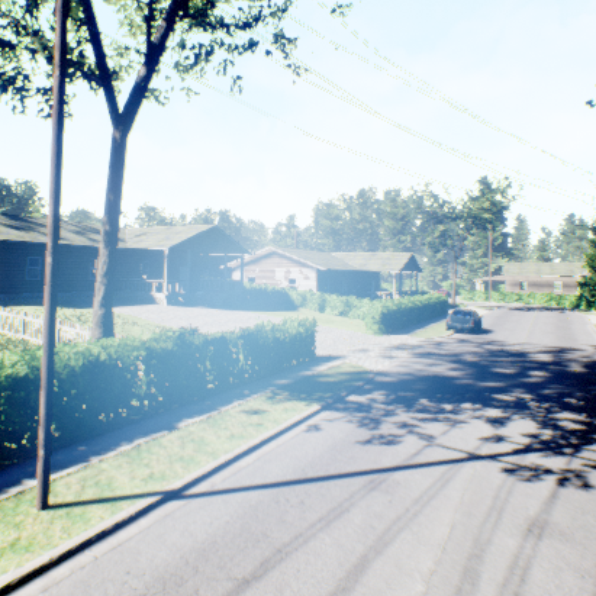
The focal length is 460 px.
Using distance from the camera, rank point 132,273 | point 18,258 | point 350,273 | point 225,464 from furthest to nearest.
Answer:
point 350,273
point 132,273
point 18,258
point 225,464

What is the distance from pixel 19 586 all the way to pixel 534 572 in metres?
6.84

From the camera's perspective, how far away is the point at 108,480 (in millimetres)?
8737

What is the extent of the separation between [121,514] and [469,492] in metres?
6.27

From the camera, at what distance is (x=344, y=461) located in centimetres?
1048

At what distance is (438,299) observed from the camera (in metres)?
46.7

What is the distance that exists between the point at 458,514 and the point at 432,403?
7051 millimetres

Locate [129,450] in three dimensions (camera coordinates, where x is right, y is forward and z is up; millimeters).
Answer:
(-3689, 10198, -3265)

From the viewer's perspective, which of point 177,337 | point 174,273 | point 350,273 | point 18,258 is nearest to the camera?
point 177,337

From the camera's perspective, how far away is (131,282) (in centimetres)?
3601

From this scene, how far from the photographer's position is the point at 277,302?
148 ft

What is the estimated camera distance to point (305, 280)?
154 ft

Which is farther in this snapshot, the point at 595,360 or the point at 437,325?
the point at 437,325

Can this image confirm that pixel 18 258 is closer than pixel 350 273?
Yes

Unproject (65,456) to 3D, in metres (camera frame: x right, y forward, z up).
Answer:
(-4.89, 9.74, -3.27)

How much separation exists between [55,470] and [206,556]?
159 inches

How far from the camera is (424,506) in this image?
8695 millimetres

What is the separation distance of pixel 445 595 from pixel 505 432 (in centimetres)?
736

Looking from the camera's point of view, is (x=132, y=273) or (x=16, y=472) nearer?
(x=16, y=472)

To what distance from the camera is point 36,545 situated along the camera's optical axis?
6662mm

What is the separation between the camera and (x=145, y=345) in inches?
504

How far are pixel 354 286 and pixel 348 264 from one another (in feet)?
8.85

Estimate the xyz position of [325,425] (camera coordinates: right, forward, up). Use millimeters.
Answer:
(677, 12839, -3331)
